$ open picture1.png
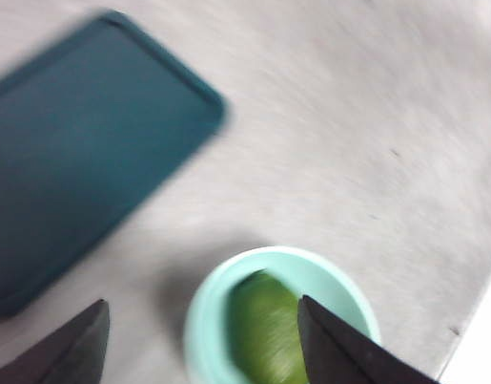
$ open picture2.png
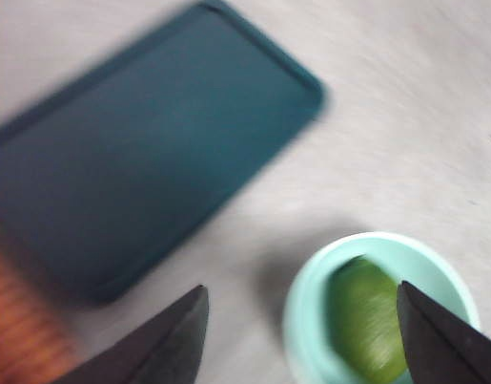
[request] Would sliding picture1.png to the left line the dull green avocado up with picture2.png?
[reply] no
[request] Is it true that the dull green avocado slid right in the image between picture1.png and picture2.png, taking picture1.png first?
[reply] yes
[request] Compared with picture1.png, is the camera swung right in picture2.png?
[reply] no
